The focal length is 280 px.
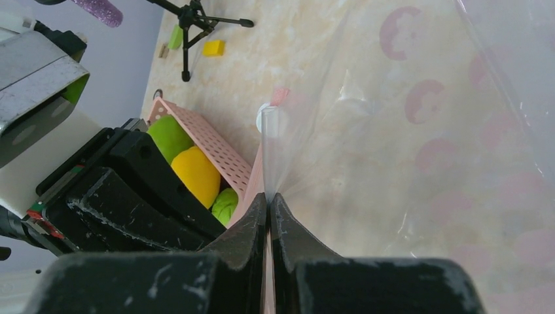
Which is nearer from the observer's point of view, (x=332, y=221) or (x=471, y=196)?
(x=471, y=196)

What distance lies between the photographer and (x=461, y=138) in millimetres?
251

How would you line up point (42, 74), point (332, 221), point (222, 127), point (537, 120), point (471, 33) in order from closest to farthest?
1. point (42, 74)
2. point (537, 120)
3. point (471, 33)
4. point (332, 221)
5. point (222, 127)

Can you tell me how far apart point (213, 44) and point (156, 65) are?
0.25 m

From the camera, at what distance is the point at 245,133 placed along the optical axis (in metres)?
0.44

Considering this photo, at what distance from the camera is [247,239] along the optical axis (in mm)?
85

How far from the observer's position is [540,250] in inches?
8.21

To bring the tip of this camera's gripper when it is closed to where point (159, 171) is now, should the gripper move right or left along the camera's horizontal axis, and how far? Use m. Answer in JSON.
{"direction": "left", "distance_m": 0.063}

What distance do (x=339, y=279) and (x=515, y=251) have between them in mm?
264

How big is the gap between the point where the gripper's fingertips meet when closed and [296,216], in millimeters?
217

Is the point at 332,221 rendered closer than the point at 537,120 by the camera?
No

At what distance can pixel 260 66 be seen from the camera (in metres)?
0.44

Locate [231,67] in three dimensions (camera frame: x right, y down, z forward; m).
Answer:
(-0.080, -0.159, 0.490)

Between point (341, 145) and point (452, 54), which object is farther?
point (341, 145)

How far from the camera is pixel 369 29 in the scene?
12.81 inches

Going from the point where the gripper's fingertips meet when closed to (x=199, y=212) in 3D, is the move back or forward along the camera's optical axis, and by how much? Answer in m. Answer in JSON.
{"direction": "forward", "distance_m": 0.023}

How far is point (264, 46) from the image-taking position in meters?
0.44

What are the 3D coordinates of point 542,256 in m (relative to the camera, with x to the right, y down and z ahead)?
(0.196, 0.072, 0.208)

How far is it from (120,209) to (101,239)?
2.1 cm

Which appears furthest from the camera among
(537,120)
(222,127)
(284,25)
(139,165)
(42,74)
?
(222,127)

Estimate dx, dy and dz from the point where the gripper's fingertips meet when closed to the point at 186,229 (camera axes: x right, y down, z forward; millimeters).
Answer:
(-49, 20, 14)

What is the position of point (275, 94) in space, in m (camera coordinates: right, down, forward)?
(-0.004, -0.089, 0.391)

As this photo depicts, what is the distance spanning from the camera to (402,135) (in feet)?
0.94

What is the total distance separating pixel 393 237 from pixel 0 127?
290 millimetres

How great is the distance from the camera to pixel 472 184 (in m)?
0.24

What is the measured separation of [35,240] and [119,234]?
6.3 cm

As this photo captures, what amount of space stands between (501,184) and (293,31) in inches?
12.32
